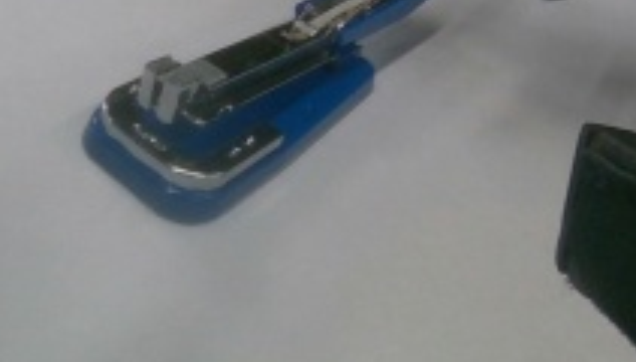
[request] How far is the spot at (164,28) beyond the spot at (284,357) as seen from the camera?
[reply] 9.9 centimetres
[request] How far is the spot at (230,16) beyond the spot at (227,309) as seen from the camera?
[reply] 12.0 centimetres
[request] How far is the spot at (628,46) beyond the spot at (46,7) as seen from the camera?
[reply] 16.3 centimetres
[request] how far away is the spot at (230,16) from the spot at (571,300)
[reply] 18.5 centimetres
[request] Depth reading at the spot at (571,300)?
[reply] 24.6 centimetres
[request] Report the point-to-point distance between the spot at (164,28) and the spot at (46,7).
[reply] 5.3 centimetres
